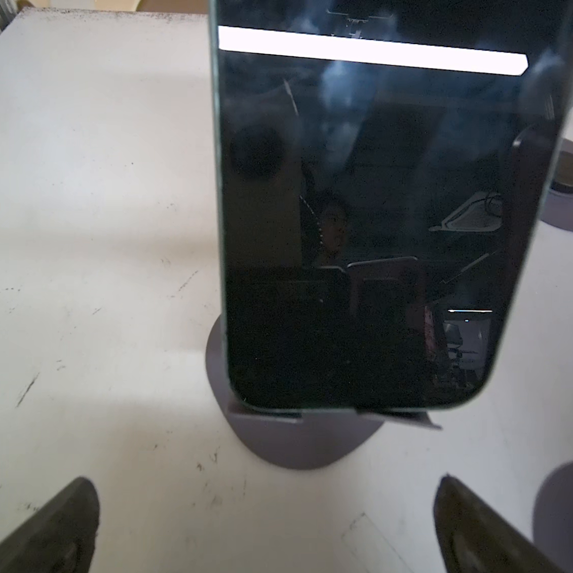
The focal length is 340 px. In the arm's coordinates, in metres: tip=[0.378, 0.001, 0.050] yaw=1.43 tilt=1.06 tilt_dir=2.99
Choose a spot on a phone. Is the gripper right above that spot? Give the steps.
Phone: pixel (391, 110)
Going straight down, the gripper lands at: (262, 512)
Error right in the picture ≈ 0.023 m
Error up in the picture ≈ 0.054 m
Picture right, in the arm's axes = (cos(yaw), sin(yaw)) = (cos(1.43), sin(1.43)) = (0.140, 0.990)
Picture up, in the arm's axes = (-sin(yaw), cos(yaw)) = (-0.990, 0.140)
Move = error right * picture right + error up * picture up = 0.023 * (0.140, 0.990) + 0.054 * (-0.990, 0.140) = (-0.050, 0.030) m
Target = tip + move = (0.378, 0.001) + (-0.050, 0.030) = (0.328, 0.031) m
Distance to move = sqrt((-0.050)^2 + 0.030^2) = 0.058 m
Lined up (within 0.02 m)? 0.058 >= 0.02, so no
